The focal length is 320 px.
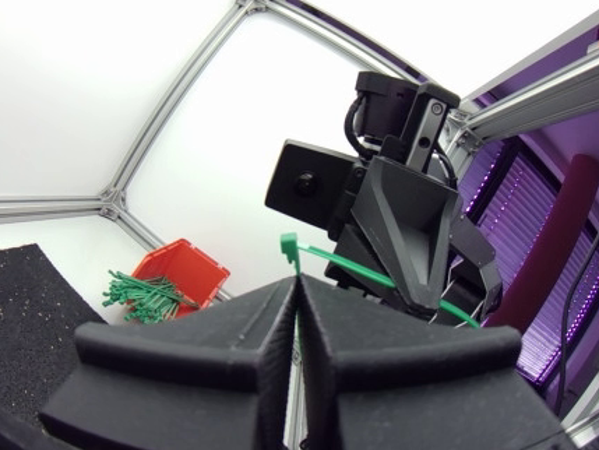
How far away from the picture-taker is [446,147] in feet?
2.49

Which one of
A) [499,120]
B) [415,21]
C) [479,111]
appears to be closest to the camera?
[415,21]

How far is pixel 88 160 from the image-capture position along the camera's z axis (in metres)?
0.65

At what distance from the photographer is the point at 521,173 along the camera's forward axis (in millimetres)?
2332

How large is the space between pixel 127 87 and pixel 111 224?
37.2cm

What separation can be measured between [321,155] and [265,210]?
631 millimetres

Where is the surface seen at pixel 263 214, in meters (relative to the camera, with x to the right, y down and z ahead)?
(-0.093, -0.026, 0.810)

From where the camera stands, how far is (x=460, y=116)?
2.318 feet

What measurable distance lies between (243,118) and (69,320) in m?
0.63

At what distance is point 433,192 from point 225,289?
760mm

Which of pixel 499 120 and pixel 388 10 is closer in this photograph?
pixel 388 10

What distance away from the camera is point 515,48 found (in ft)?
1.29

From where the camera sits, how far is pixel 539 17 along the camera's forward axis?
0.29 meters

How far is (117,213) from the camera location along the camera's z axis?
2.582 feet

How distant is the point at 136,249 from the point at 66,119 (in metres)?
0.38

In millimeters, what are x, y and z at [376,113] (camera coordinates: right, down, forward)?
(59, -84, 227)

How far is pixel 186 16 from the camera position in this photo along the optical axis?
608 mm

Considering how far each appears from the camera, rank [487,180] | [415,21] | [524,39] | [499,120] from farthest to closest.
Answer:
[487,180] → [499,120] → [415,21] → [524,39]

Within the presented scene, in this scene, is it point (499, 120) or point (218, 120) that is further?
point (218, 120)

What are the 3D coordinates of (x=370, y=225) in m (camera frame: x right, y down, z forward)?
(0.030, 0.001, 0.134)

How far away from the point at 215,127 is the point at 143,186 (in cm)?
26.9

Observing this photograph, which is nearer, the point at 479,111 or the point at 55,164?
the point at 55,164

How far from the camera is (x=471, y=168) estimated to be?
239.9cm
